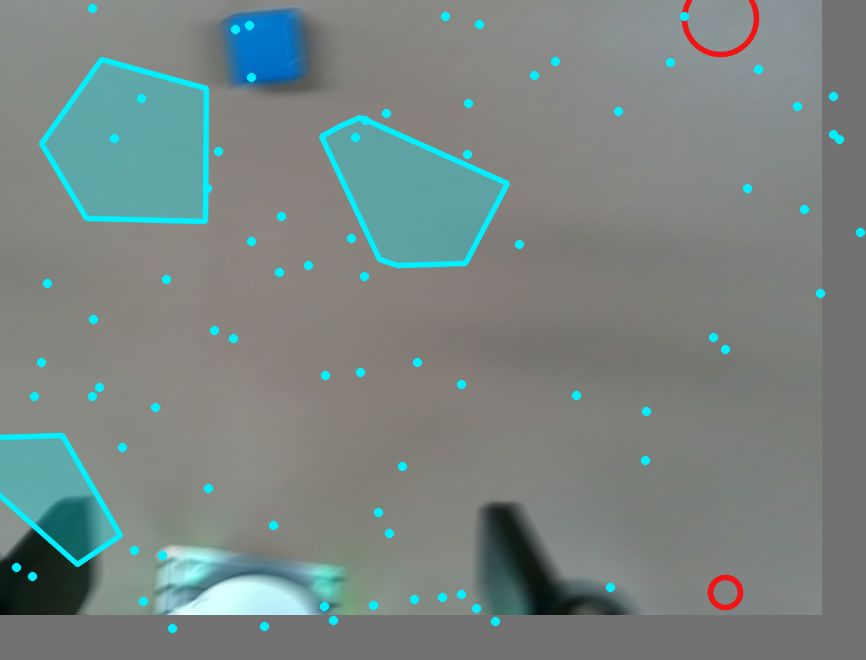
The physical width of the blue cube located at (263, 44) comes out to 2.1 in.
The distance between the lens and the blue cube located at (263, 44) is 18.9 in.
